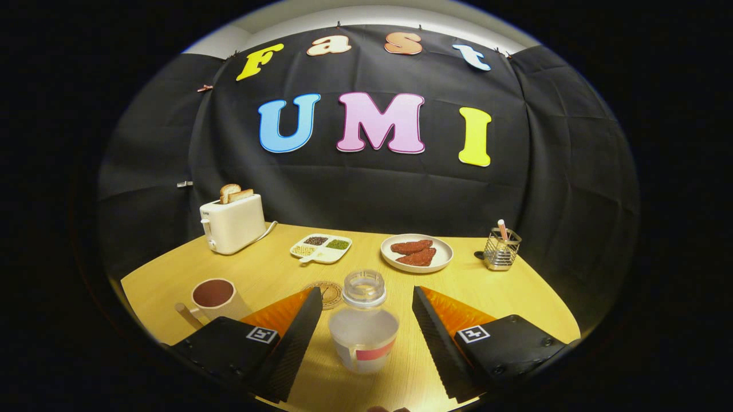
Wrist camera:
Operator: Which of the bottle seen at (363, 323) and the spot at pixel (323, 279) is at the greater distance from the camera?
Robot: The spot at pixel (323, 279)
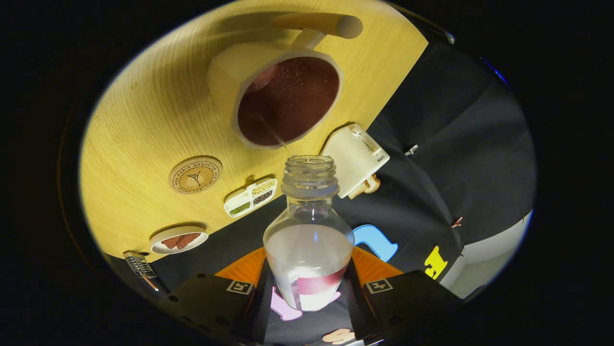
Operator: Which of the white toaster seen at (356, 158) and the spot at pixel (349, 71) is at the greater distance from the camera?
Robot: The white toaster seen at (356, 158)
